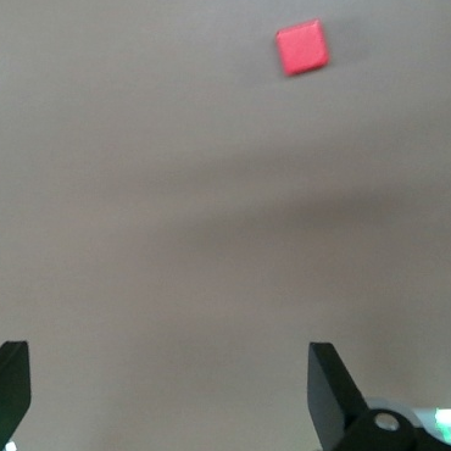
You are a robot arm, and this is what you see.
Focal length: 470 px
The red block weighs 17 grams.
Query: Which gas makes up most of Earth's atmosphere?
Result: Nitrogen
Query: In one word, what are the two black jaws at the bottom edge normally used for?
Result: Gripping
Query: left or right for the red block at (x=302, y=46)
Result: Right
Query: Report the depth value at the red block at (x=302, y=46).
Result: ~51.6 centimetres
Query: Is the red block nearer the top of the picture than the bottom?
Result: Yes, nearer the top.
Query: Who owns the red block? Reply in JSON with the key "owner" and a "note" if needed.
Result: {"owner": null, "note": "The photo can't show who owns the block."}
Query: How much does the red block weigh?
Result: The red block weighs 17 grams.
